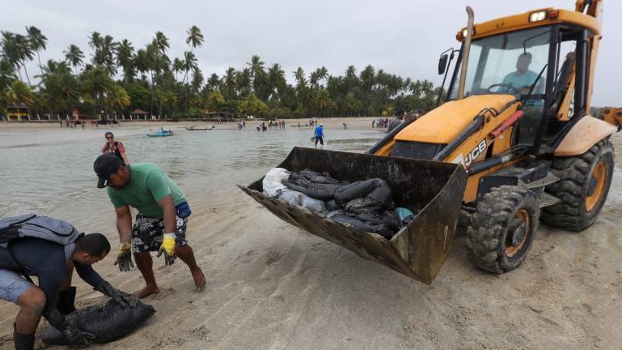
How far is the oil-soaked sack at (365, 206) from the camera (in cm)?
327.9
